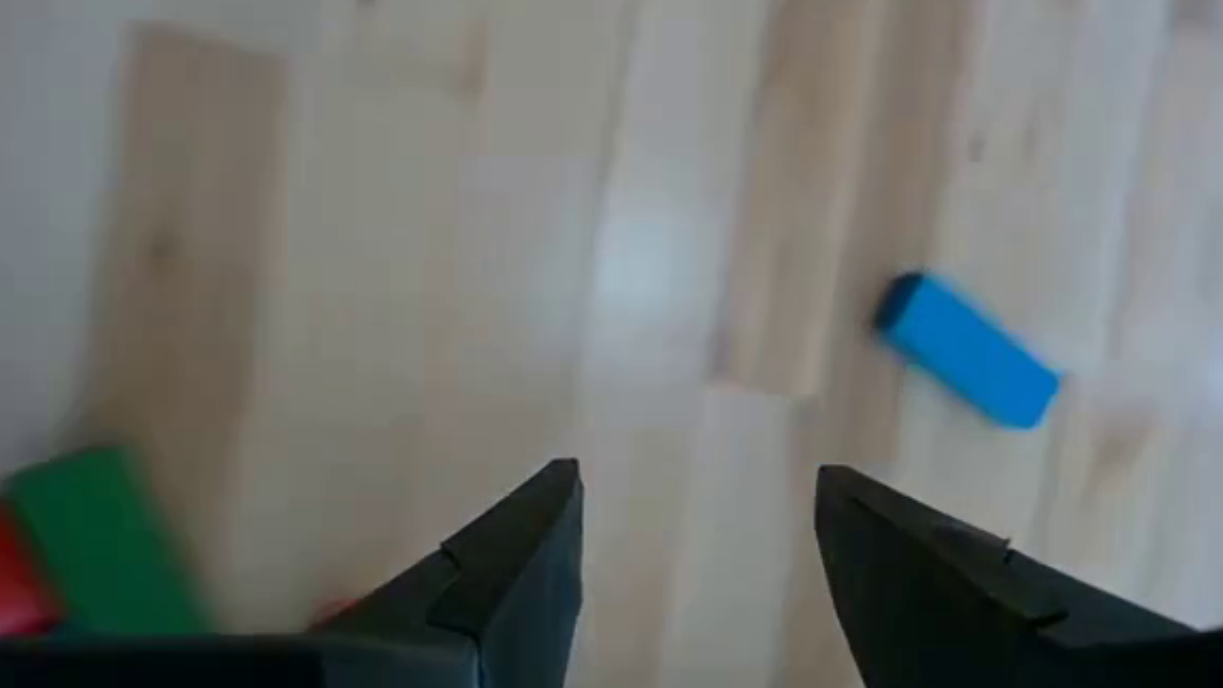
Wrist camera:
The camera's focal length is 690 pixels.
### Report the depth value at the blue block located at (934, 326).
About 24.7 cm

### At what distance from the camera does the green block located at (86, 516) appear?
About 17.0 cm

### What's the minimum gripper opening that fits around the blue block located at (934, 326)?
About 2.8 cm

